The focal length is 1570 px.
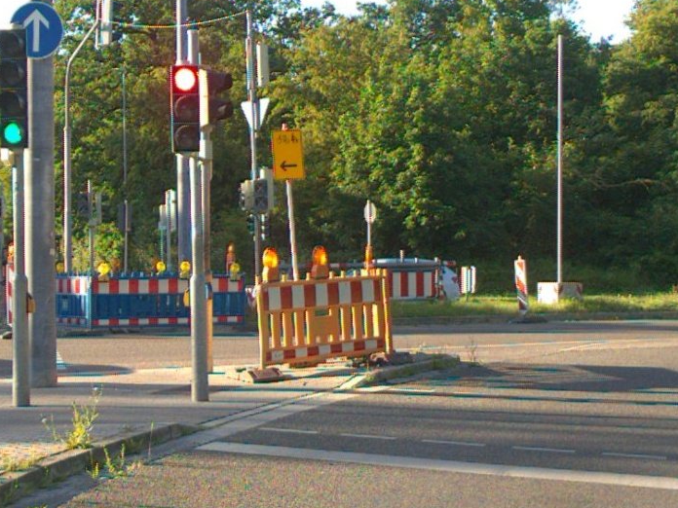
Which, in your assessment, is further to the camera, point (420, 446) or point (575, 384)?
point (575, 384)

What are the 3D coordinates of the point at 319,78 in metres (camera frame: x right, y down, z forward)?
(-0.89, -7.39, 69.48)

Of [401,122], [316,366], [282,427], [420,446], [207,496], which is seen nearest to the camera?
[207,496]

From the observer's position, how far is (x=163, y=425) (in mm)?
12364

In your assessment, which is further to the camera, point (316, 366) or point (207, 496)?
point (316, 366)

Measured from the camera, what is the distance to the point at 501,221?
65.5m

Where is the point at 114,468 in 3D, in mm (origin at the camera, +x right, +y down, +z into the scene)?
(-1515, 1381, 10513)

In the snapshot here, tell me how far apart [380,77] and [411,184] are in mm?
4422

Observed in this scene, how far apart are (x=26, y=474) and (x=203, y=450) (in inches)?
88.4

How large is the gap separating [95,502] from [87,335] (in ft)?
64.4

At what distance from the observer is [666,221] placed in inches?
2621

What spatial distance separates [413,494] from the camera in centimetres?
999

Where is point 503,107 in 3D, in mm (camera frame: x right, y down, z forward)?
(7644, -6528, 74452)

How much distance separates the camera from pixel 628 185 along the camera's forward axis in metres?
76.3

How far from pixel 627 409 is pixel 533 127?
57809 mm

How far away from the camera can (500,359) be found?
2160 centimetres

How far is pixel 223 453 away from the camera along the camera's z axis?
37.6 ft

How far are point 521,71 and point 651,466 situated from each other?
64.1 m

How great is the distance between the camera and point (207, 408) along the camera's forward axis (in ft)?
48.2

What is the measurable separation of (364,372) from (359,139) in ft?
155

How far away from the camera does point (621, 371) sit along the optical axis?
20.0m

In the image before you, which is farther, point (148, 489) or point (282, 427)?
point (282, 427)

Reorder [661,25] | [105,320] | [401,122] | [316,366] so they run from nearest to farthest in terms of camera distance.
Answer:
[316,366] → [105,320] → [401,122] → [661,25]
